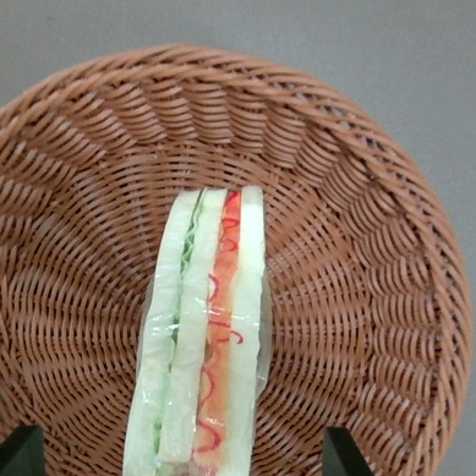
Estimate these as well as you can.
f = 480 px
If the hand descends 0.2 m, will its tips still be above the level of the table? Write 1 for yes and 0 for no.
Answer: 0
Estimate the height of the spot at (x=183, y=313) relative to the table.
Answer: Its height is 0.093 m.
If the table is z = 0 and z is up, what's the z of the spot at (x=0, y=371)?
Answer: It's 0.019 m up.
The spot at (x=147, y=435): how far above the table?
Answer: Its height is 0.123 m.
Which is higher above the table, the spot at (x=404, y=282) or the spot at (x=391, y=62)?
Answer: It's the spot at (x=404, y=282).
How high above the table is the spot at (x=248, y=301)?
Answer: It's 0.090 m up.
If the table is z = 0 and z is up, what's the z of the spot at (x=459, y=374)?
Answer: Its height is 0.058 m.
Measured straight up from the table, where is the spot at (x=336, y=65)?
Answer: Its height is 0.000 m.
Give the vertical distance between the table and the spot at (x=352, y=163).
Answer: It's 0.049 m up.
